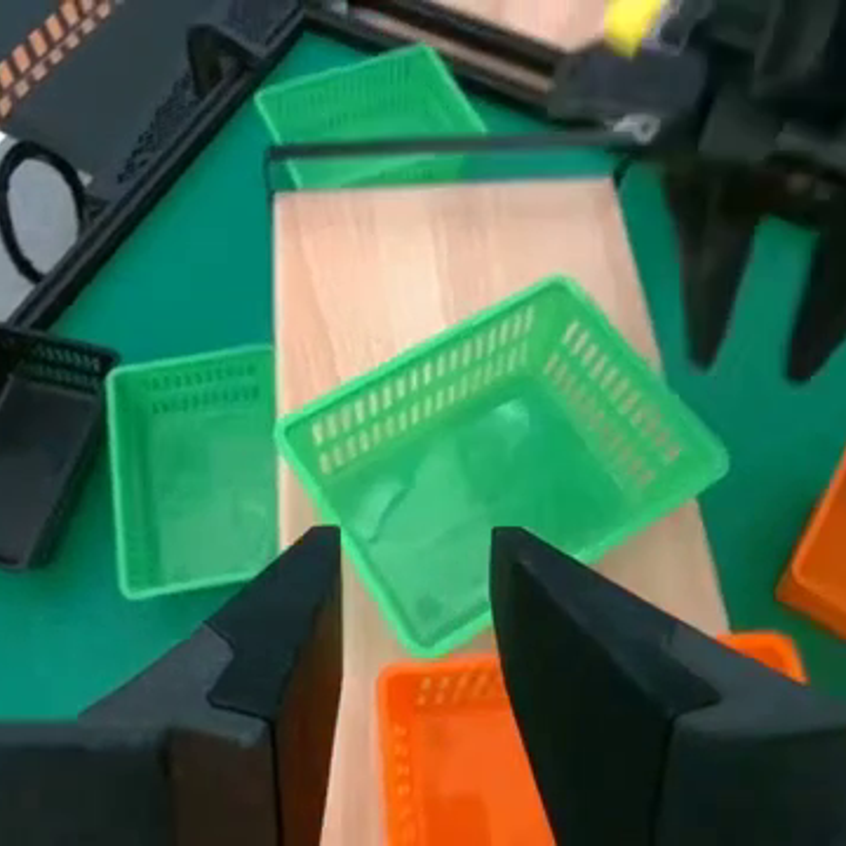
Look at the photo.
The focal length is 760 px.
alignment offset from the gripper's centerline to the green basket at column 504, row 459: right 6.4cm / down 8.2cm
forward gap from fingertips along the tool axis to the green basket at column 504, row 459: 24.2cm
